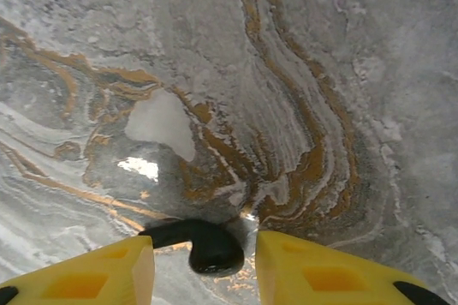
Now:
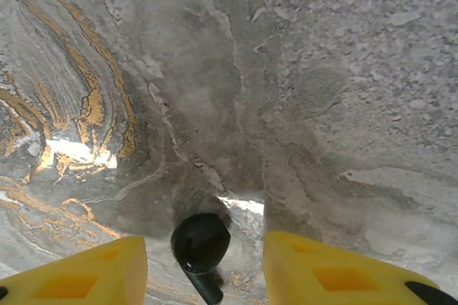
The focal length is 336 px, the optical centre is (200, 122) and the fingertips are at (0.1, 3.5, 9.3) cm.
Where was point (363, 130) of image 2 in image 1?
out of view
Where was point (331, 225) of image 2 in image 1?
out of view
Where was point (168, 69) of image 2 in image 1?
[408, 132]
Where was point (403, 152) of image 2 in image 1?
out of view
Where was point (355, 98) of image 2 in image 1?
out of view
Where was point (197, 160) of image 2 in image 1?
[420, 227]
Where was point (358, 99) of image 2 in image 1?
out of view
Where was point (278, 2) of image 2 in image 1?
out of view
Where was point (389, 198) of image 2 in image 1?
out of view
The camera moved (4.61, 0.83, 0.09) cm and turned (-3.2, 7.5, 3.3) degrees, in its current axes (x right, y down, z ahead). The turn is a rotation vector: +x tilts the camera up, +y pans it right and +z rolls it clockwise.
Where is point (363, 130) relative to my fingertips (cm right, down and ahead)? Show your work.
Same point in image 1: out of view, so can't triangulate
Depth ≈ 8.2 cm
Right of the camera = (x - centre x) × depth / focal length = (363 - 200) × 8.2 / 336 = 4.0 cm
Down from the camera = (y - centre y) × depth / focal length = (130 - 122) × 8.2 / 336 = 0.2 cm
Offset = (right, down, depth) - fingertips = (4.0, 0.2, 8.2) - (0.1, 3.5, 9.3) = (3.9, -3.3, -1.1) cm
Between the fingers? no
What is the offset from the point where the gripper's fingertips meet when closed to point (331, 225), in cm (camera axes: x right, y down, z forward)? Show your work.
Same point in image 1: out of view, so can't triangulate
Depth ≈ 9.3 cm
Right of the camera = (x - centre x) × depth / focal length = (331 - 200) × 9.3 / 336 = 3.6 cm
Down from the camera = (y - centre y) × depth / focal length = (225 - 122) × 9.3 / 336 = 2.9 cm
Offset = (right, down, depth) - fingertips = (3.6, 2.9, 9.3) - (0.1, 3.5, 9.3) = (3.5, -0.6, 0.0) cm
Between the fingers? maybe
